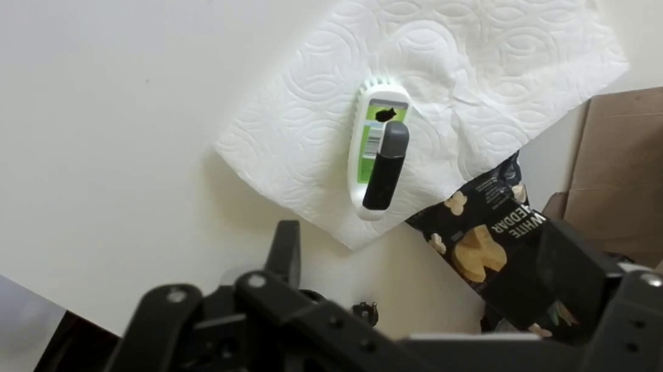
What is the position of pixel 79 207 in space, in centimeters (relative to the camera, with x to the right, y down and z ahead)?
(-22.6, 1.9, 40.3)

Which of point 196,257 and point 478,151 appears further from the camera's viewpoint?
point 196,257

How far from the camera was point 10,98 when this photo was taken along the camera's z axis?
13.41 inches

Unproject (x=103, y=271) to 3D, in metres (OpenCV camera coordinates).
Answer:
(-0.229, 0.086, 0.451)

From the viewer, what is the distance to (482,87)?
339 mm

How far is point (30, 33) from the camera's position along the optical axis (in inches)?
12.32

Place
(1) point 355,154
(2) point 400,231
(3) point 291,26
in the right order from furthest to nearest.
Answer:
(2) point 400,231 > (1) point 355,154 > (3) point 291,26

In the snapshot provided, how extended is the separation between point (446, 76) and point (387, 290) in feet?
0.79

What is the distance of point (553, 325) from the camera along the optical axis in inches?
14.02

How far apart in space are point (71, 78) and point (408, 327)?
41.4 centimetres

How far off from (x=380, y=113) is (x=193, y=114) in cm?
14.7

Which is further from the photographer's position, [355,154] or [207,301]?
[355,154]

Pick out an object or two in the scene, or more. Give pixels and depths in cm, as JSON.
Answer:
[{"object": "table", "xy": [124, 118], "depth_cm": 35.3}]

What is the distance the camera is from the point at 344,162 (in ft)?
1.22

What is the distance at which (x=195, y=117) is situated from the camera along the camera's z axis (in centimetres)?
35.5

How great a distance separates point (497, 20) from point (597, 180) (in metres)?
0.19

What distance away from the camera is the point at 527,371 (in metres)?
0.09

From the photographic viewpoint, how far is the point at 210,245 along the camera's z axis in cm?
43.7
